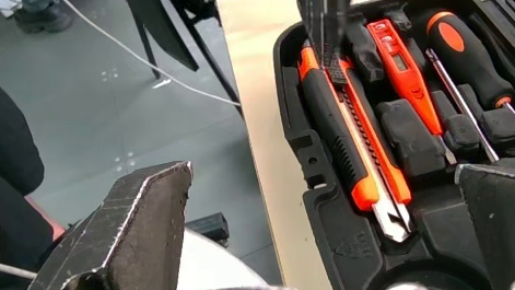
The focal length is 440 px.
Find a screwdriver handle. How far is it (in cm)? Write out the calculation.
Location: (458, 47)
Edges: (449, 73), (485, 48)
Apparent size = sqrt((485 - 449)^2 + (73 - 48)^2) = 44 px
Physical size: about 2.5 cm
Depth = focal length * physical size / apparent size = 440 * 2.5 / 44 = 25.0 cm
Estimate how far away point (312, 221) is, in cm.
20.3
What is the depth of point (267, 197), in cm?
25.0
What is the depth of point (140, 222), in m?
0.07
